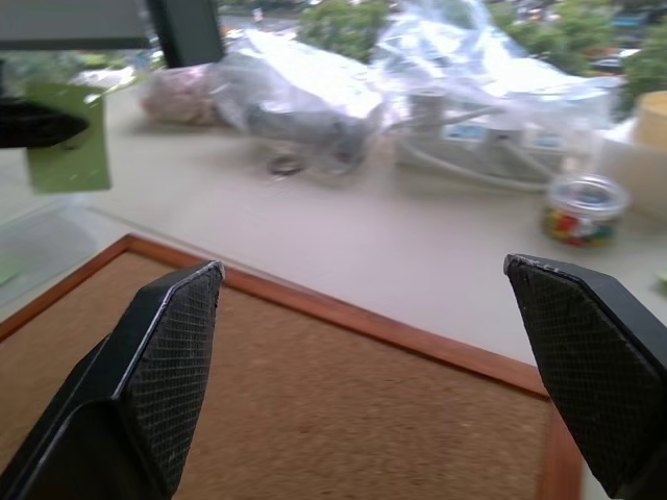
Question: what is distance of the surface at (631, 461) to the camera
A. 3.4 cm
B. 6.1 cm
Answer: B

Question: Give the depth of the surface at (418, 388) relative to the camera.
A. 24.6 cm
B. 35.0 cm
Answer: A

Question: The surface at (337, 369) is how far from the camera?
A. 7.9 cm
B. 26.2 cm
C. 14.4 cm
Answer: B

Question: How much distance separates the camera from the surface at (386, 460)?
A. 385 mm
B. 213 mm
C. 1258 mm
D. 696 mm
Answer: B

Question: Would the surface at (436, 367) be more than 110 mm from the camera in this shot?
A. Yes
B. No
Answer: A

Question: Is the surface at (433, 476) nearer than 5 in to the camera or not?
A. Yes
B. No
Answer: B

